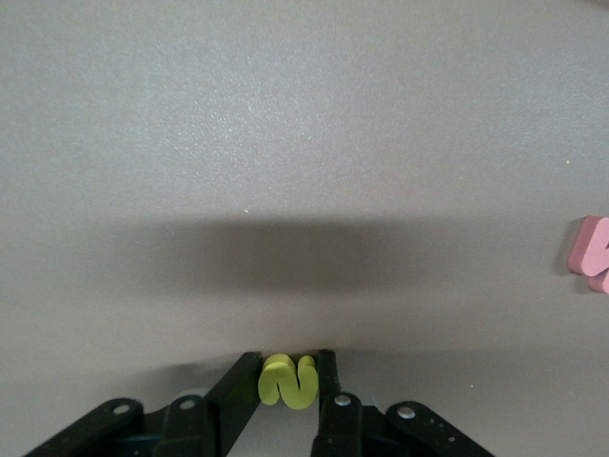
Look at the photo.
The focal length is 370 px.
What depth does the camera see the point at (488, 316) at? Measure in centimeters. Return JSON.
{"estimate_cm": 16.0}
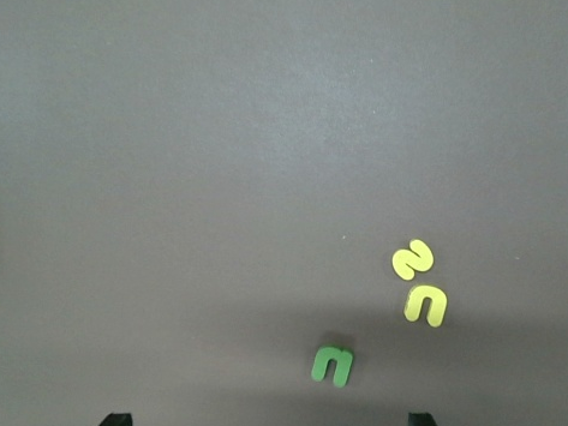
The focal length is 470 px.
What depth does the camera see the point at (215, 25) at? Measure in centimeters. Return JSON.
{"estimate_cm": 30.4}
